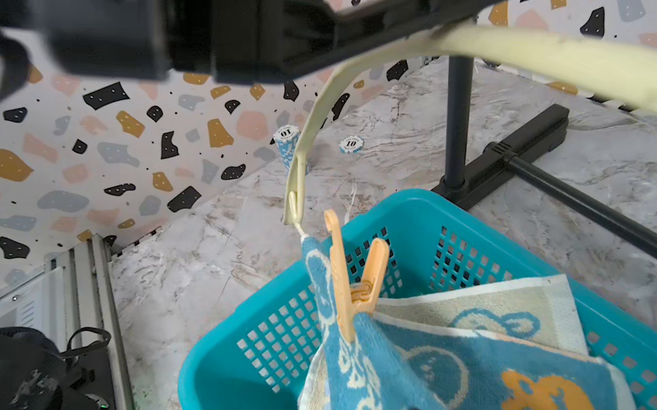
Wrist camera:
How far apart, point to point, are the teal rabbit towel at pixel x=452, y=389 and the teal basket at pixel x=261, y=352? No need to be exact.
About 16 cm.
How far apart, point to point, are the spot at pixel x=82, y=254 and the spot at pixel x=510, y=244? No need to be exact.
About 60 cm.
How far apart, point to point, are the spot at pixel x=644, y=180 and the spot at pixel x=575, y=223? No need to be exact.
About 10 cm.
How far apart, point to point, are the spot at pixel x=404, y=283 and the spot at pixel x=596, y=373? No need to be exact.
About 17 cm.
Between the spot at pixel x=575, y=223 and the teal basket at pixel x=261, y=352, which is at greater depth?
The spot at pixel x=575, y=223.
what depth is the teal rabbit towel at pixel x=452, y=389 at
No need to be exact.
About 21 cm.
